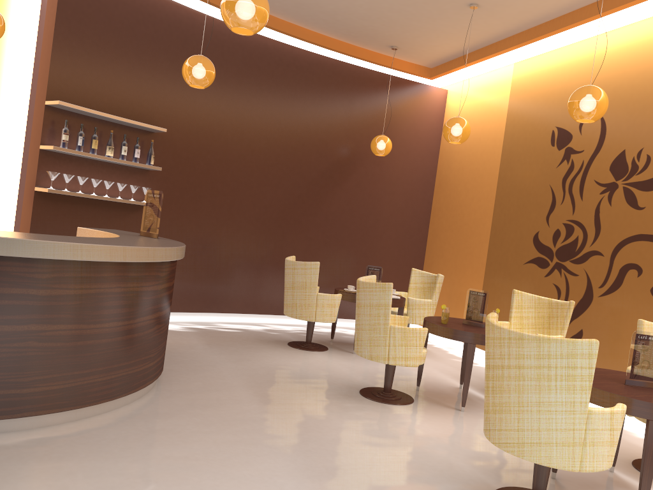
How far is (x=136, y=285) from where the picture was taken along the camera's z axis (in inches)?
147

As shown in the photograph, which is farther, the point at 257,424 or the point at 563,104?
the point at 563,104

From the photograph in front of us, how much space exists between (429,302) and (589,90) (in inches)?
135

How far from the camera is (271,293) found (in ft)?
25.8

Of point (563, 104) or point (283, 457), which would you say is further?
point (563, 104)

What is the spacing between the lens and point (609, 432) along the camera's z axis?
9.19ft

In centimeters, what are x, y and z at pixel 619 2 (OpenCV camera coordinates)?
(280, -232, 540)

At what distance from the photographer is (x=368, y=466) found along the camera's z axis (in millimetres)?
3375

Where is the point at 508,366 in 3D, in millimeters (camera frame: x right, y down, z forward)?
(938, 626, 2912)

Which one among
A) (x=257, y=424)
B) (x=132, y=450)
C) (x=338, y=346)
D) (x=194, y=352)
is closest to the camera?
(x=132, y=450)

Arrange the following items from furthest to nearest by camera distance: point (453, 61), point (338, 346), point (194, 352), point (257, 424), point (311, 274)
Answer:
1. point (453, 61)
2. point (338, 346)
3. point (311, 274)
4. point (194, 352)
5. point (257, 424)

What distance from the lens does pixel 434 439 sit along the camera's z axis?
4007mm

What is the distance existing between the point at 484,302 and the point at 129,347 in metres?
3.08

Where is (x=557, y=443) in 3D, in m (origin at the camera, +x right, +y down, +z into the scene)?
(1.13, 0.97, 2.77)

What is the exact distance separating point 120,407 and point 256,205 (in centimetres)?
417

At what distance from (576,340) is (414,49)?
5979 mm

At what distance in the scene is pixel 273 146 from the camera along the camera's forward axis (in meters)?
7.68

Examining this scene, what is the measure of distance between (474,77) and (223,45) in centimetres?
362

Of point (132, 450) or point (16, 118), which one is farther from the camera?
point (16, 118)

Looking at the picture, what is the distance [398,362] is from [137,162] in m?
3.75

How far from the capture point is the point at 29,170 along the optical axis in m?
5.77

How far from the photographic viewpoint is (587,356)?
2695 millimetres

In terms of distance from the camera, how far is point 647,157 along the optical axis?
5.43 m
